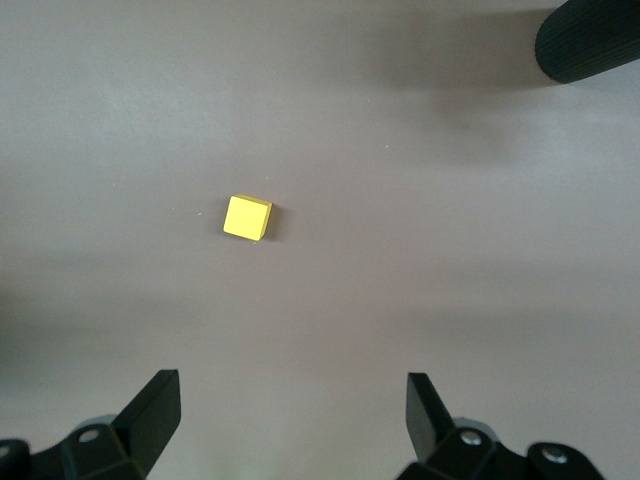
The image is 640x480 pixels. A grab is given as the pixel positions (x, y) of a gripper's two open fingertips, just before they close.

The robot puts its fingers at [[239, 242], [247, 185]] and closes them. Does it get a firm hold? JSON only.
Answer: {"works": true}

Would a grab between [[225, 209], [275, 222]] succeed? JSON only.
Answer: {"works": true}

